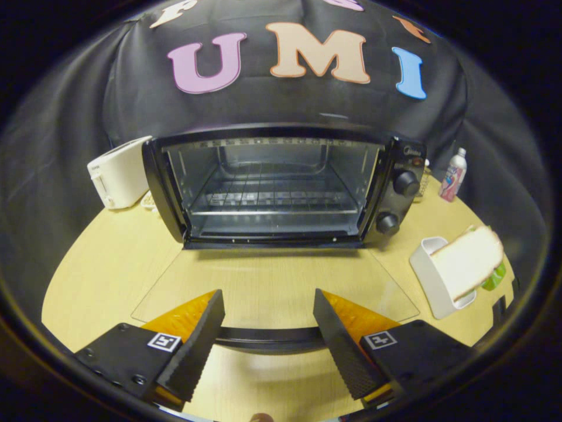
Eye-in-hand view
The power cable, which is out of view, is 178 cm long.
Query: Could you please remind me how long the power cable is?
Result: 178 cm
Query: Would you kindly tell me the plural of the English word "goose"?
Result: It is "geese".
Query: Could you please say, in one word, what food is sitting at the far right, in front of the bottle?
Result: Bread
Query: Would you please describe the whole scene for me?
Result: A black toaster oven with a glass front stands on a light wooden table, with dark fabric and colourful letters behind it. A white appliance sits to the left, while a bottle and a white container holding bread are on the right. Two gripper fingers reach in from the bottom of the view.
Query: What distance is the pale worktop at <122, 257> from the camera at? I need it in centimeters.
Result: 21.9 cm.
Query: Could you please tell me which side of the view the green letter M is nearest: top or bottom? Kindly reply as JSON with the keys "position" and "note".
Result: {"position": "top", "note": "The letter M is a peach or tan colour, not green."}
